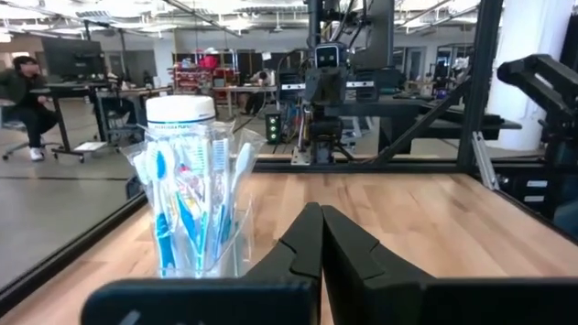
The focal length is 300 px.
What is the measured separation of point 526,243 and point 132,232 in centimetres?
62.7

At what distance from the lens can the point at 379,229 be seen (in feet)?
1.63

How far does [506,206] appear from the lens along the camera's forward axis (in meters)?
0.57

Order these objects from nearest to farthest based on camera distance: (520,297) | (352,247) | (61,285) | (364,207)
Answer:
(520,297), (352,247), (61,285), (364,207)

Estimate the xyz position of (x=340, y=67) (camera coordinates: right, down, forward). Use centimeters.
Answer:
(9.6, -17.8, 55.4)

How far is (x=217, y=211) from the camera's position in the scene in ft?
0.99

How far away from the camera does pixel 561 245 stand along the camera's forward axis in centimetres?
44.3

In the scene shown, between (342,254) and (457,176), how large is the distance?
0.79 meters

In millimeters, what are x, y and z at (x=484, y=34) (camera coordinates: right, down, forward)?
(427, -281, 640)

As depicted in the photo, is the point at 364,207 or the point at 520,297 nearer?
the point at 520,297

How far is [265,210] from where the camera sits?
0.57 meters

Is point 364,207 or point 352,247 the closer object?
point 352,247

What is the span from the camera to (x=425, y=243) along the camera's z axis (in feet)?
1.50

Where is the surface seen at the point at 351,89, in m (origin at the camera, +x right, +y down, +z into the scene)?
(0.122, -0.143, 0.578)

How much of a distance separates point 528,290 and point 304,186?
654 mm

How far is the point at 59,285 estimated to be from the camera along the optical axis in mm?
366

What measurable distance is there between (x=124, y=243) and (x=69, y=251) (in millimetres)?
69

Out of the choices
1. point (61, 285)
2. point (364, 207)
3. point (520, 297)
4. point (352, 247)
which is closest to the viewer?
point (520, 297)

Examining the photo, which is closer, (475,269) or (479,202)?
(475,269)

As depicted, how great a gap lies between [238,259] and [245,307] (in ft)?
1.11

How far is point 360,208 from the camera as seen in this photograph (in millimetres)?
575

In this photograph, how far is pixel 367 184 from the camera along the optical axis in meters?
0.69

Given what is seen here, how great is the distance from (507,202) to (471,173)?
0.562 feet
